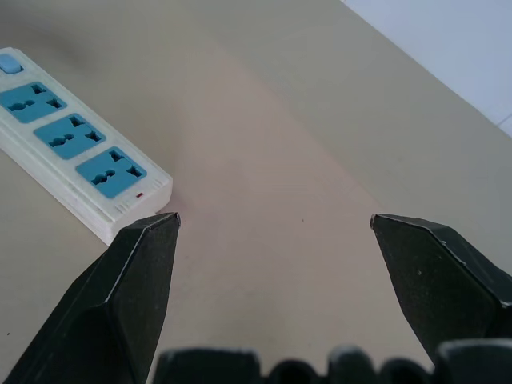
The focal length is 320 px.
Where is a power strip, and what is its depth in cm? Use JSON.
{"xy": [68, 148], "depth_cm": 22.2}
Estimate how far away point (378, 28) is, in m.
0.562
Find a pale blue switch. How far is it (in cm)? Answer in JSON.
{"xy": [14, 67], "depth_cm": 24.3}
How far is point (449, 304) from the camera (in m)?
0.067
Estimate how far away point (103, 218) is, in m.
0.206
